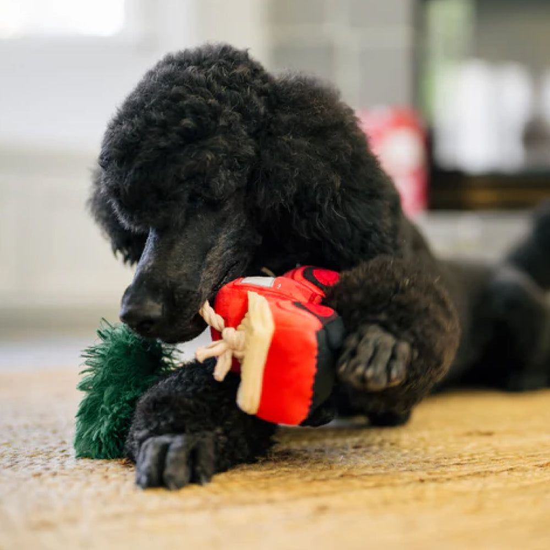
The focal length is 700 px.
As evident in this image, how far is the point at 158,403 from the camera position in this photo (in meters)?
0.75

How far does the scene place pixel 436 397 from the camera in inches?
55.0

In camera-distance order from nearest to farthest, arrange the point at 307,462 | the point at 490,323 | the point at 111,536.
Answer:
the point at 111,536 → the point at 307,462 → the point at 490,323

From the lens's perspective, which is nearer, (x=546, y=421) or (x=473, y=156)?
(x=546, y=421)

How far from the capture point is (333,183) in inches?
32.0

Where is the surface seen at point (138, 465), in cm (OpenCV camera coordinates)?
(-14, 19, 70)

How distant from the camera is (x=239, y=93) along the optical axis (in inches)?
31.3

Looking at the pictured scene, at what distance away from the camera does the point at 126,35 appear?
3373mm

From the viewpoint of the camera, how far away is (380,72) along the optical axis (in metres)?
3.20

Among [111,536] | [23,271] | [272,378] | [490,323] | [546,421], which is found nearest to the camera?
[111,536]

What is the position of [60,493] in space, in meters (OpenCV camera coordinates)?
(-0.21, 0.21, 0.67)

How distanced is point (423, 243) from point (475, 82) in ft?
8.10

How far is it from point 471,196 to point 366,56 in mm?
809

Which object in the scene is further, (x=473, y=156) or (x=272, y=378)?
(x=473, y=156)

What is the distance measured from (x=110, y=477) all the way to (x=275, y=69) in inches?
22.7

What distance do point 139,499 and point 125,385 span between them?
0.22 metres

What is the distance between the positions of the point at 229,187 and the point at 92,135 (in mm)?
2850

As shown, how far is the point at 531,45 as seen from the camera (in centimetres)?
326

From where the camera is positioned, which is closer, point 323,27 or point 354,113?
point 354,113

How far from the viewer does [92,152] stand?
10.8 ft

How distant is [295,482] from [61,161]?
9.21ft

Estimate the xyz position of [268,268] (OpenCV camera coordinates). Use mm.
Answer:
(-8, -8, 898)

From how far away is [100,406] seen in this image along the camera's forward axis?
834 millimetres
